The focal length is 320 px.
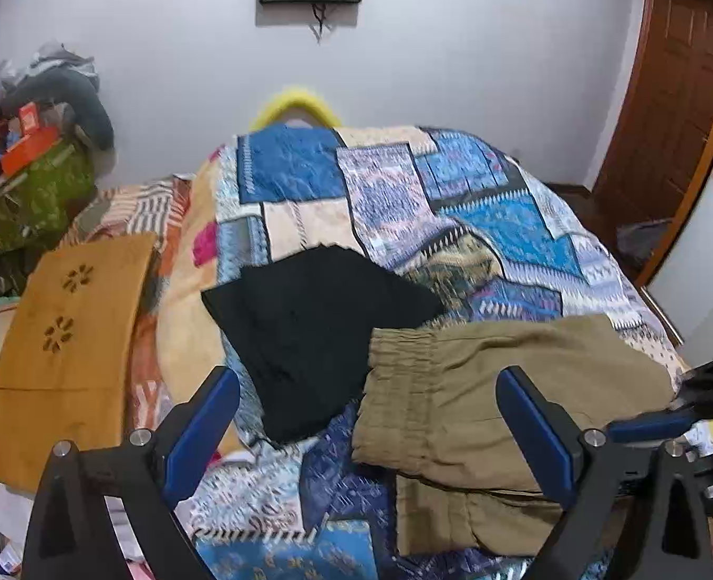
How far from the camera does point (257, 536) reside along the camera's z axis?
0.213 m

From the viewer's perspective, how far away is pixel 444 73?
1238 millimetres

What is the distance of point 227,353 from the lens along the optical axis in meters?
0.372

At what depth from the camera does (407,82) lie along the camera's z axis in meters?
1.245

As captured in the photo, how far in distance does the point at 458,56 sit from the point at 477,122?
1.317ft

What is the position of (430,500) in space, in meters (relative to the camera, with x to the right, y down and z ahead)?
(0.050, 0.148, 0.188)

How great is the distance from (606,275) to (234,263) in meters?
0.672

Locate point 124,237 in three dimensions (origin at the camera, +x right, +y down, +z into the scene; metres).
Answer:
(-0.484, -0.104, 0.539)

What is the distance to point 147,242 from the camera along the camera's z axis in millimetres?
536

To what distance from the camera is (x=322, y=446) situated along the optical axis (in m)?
0.288

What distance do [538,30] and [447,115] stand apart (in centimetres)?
76.8

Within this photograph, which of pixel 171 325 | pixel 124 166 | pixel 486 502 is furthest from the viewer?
pixel 124 166

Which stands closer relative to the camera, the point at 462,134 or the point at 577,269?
the point at 577,269

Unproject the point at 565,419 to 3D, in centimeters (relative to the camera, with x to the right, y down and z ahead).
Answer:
(6.0, 3.8, 7.4)

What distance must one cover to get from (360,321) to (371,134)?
484mm

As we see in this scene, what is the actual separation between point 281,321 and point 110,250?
426 millimetres

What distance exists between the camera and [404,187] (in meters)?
0.640

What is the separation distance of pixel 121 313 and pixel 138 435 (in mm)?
465

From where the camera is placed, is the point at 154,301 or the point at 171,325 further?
the point at 154,301

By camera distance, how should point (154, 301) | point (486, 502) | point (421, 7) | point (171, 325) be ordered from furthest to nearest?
point (421, 7) → point (154, 301) → point (171, 325) → point (486, 502)

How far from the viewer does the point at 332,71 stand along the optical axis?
1138 millimetres

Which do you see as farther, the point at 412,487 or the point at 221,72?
the point at 221,72

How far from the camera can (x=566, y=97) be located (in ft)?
4.612
